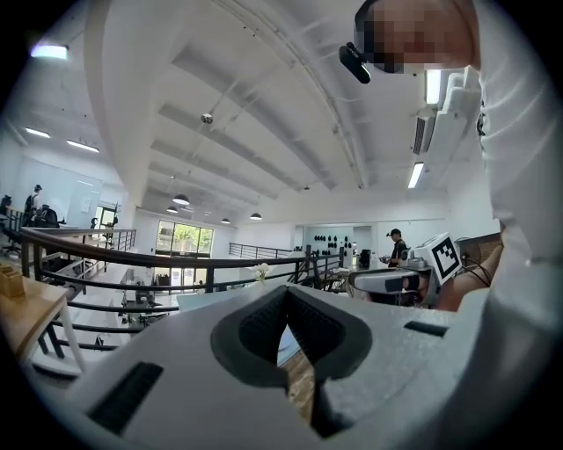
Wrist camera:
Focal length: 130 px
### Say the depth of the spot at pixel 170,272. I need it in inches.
178.4 inches

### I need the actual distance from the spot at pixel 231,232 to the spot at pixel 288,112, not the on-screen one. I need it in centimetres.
608.0 centimetres

